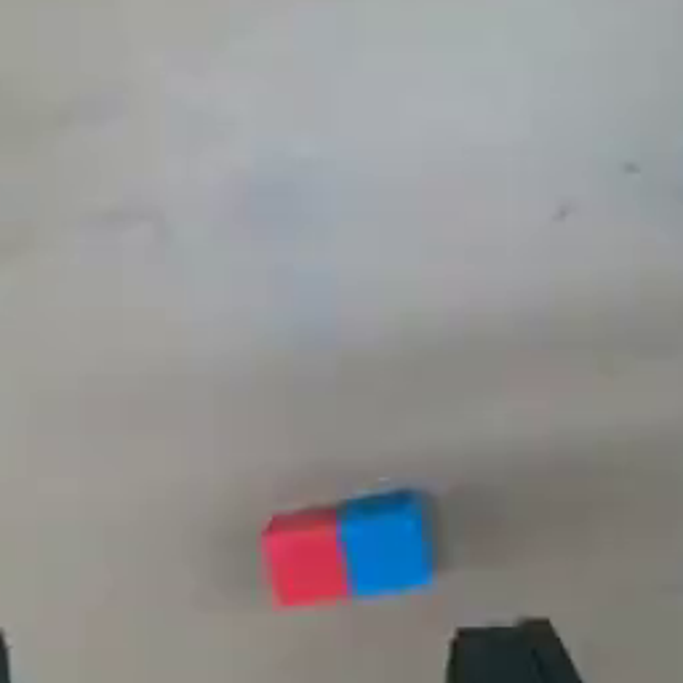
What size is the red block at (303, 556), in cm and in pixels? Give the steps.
True size: about 3.9 cm
Edges: (297, 514), (311, 601)
Size in pixels = sqrt((311 - 297)^2 + (601 - 514)^2) = 88 px
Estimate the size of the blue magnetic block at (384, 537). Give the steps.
True size: about 4.2 cm
Edges: (382, 495), (388, 591)
Size in pixels = sqrt((388 - 382)^2 + (591 - 495)^2) = 96 px
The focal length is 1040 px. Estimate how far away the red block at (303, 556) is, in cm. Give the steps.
Distance from the camera = focal length * true size / size in pixels = 1040 * 3.9 / 88 = 46.1 cm
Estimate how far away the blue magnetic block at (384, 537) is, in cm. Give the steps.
Distance from the camera = focal length * true size / size in pixels = 1040 * 4.2 / 96 = 45.5 cm
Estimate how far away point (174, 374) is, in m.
0.495
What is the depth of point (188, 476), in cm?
50.0
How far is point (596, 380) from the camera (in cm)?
47.1
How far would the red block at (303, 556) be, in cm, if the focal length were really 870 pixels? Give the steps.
Distance from the camera = focal length * true size / size in pixels = 870 * 3.9 / 88 = 38.6 cm
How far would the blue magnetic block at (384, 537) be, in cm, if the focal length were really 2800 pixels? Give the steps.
Distance from the camera = focal length * true size / size in pixels = 2800 * 4.2 / 96 = 122.5 cm
